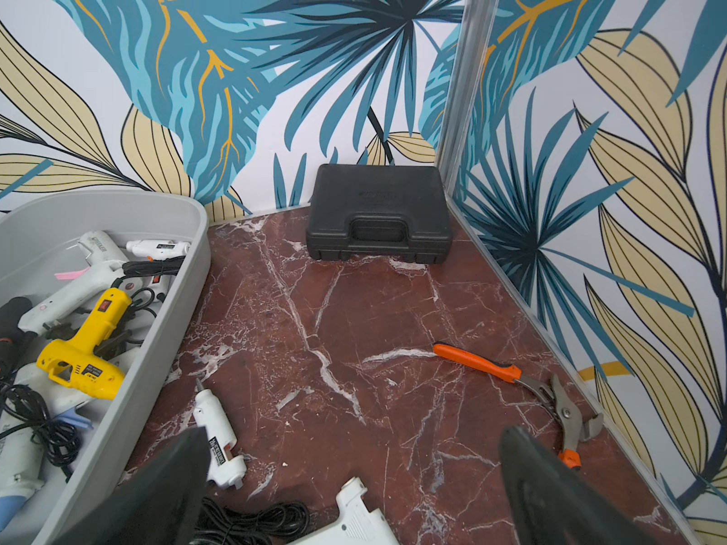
**If a divider is placed between the hot melt glue gun at <78, 369> and the white glue gun at <360, 527>, on which side of it in the image does the hot melt glue gun at <78, 369> end up, left or right?**
left

**If a crop mistakenly cut the hot melt glue gun at <78, 369> out of the photo, which half was kept, left or right?**
right

